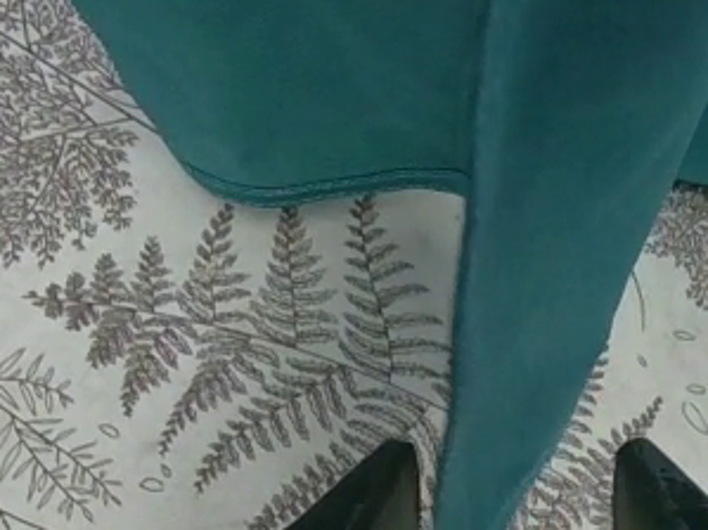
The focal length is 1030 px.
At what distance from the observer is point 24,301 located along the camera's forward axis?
26.3 centimetres

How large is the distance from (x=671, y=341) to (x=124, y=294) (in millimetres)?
141

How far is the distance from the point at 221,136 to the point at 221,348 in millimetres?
53

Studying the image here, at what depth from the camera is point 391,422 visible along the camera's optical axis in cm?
25.1

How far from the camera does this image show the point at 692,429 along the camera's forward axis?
0.253 metres

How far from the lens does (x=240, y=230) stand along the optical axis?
27.5cm

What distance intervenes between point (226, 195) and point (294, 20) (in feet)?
0.276

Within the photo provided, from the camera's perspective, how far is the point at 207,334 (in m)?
0.260

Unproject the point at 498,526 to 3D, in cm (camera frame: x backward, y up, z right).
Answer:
(-21.8, -5.7, 3.1)

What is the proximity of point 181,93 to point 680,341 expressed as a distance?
0.459 feet

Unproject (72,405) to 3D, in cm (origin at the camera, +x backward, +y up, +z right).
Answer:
(-25.0, -3.3, -6.5)

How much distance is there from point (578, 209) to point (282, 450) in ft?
0.384

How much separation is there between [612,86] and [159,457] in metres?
0.148

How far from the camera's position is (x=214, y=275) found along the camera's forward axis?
0.268 m

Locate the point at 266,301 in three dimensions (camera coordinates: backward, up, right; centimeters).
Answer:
(-26.5, -1.0, -2.1)

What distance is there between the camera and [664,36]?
138mm

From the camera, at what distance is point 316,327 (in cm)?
26.2

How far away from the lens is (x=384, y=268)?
27.1 cm
